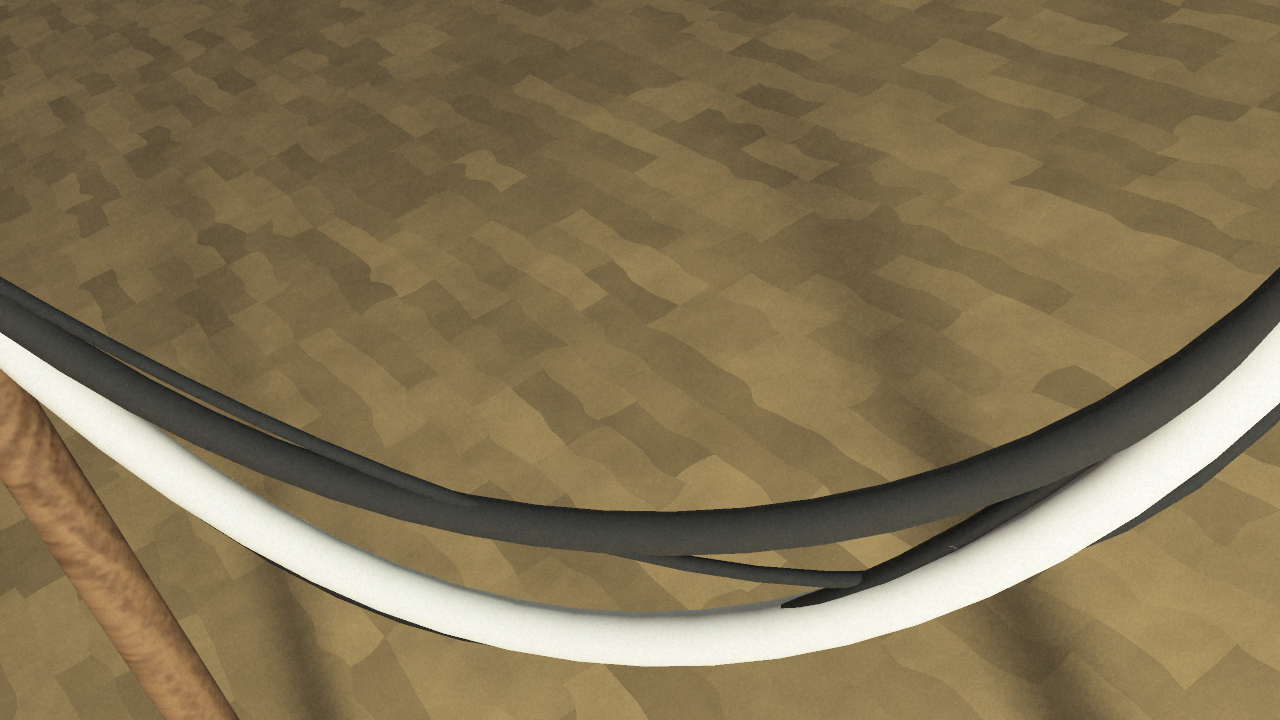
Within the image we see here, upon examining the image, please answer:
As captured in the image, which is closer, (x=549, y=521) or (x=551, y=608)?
(x=549, y=521)

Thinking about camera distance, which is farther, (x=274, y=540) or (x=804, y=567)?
(x=804, y=567)

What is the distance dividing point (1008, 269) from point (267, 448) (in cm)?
58.4

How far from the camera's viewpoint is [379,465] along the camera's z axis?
308mm

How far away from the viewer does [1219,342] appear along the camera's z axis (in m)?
0.21

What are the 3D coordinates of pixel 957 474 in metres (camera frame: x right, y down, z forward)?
(0.056, 0.020, 0.246)

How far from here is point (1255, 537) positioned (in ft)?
1.99

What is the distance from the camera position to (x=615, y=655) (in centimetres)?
31.0

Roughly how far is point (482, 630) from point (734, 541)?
0.258 ft

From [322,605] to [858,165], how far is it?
1.533 feet

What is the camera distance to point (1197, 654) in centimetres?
56.6

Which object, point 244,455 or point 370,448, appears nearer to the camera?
point 244,455

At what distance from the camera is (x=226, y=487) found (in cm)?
33.5

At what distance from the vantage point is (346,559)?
333 mm

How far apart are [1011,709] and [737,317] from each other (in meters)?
0.34

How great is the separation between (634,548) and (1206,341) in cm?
12.2

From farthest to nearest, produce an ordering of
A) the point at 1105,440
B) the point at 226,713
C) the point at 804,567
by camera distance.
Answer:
the point at 804,567
the point at 226,713
the point at 1105,440

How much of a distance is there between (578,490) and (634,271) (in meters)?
0.21

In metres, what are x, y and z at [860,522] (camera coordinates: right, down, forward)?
(0.041, 0.030, 0.259)

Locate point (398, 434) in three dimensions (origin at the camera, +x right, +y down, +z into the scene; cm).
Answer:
(-14.4, 4.4, 83.3)

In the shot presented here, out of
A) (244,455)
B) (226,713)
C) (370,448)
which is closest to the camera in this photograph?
(244,455)

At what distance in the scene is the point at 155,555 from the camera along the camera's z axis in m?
0.80

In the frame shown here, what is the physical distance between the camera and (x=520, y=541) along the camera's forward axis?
11.78 inches
